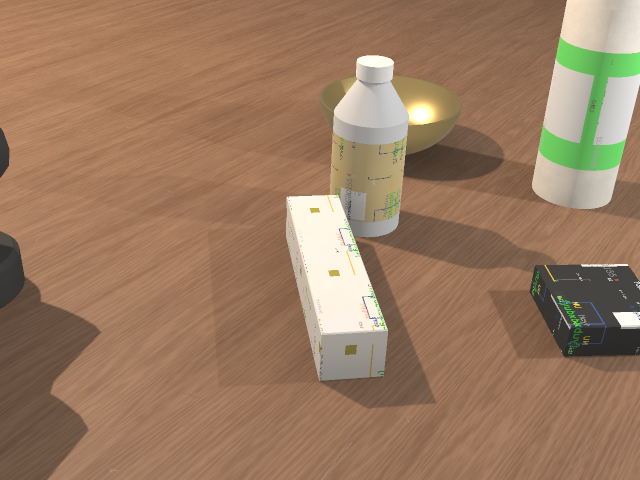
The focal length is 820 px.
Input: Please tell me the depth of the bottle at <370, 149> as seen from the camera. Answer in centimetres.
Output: 66.5
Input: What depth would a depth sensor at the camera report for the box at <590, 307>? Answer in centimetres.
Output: 58.2
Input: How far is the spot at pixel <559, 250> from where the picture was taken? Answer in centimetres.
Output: 70.1
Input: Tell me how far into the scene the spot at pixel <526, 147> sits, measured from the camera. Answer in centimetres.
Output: 88.7
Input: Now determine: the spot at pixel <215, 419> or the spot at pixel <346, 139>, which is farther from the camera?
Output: spot at pixel <346, 139>
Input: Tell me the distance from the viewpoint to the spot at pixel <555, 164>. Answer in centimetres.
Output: 75.9
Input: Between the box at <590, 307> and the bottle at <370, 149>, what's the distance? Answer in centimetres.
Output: 21.2
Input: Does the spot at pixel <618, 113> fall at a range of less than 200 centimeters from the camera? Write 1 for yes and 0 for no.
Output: 1
